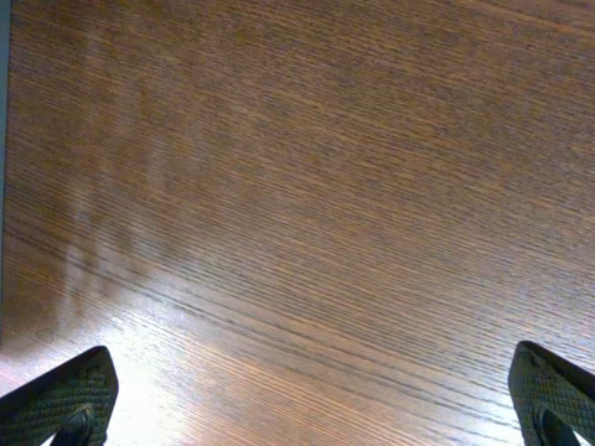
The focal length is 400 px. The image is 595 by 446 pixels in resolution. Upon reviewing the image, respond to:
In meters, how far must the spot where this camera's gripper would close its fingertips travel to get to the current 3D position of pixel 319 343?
0.098

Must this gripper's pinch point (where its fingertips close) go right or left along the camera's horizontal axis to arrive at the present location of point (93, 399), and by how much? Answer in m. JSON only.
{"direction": "left", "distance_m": 0.047}

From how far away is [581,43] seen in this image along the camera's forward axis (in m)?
0.125

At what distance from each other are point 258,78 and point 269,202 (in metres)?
0.051

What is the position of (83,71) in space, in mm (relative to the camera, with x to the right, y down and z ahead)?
(-97, -69, 187)

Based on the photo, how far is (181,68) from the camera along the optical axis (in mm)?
171

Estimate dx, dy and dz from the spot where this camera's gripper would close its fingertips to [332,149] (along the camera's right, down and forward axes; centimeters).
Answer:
(1.1, -6.3, 6.6)

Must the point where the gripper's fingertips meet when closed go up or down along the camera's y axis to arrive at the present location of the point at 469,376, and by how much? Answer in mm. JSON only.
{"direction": "down", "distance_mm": 33}

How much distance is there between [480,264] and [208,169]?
0.121 m

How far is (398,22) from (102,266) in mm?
186

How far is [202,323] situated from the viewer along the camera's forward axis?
0.686 feet

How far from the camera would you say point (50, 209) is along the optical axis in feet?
0.718

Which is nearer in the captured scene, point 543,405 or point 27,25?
point 543,405

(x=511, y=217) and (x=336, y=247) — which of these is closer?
(x=511, y=217)

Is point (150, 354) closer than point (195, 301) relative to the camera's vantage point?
No

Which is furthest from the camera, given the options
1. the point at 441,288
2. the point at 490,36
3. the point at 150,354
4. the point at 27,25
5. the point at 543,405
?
the point at 150,354

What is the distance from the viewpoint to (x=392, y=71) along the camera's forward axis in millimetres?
145

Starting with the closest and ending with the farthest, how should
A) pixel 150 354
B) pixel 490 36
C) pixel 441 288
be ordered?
pixel 490 36
pixel 441 288
pixel 150 354

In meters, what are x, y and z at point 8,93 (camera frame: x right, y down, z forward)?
(-0.143, -0.064, 0.204)

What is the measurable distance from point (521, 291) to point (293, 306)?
9.7 cm

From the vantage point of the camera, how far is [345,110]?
15.5 centimetres

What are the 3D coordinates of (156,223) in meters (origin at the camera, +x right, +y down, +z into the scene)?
(-0.068, 0.000, 0.199)

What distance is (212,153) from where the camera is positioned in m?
0.178

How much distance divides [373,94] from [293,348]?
0.122m

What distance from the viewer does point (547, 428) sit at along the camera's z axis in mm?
80

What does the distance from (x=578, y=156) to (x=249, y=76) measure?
12.5cm

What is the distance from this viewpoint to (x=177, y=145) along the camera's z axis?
0.183 metres
